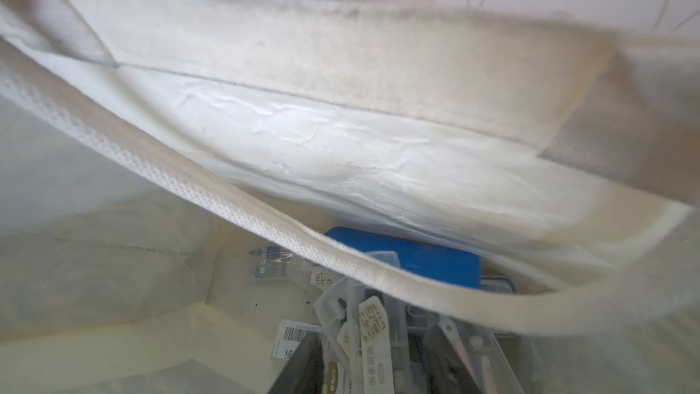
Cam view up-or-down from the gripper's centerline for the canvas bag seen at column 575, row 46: up
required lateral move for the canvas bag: right
